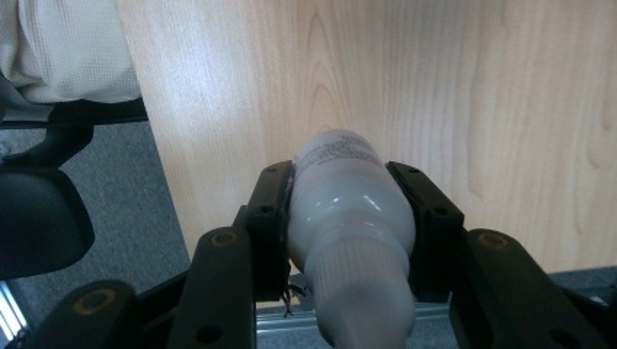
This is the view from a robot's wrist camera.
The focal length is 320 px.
So which is further, point 281,112 or point 146,205?
point 146,205
Which would the camera see as farther away: point 18,233 or point 262,237?
point 18,233
Who's farther from the camera here, point 233,71 or point 70,125?
point 70,125
Depth estimate for point 170,246, please. (in centimetres)
96.8
What's the as-the-crow-flies distance from point 262,237 to point 281,112? (in centimetres)
16.5
Estimate the real-world distance between point 18,233 and point 70,125. (in centimetres)
18.2
Point 146,205 is how far from point 233,71? (in centimetres)
81.9
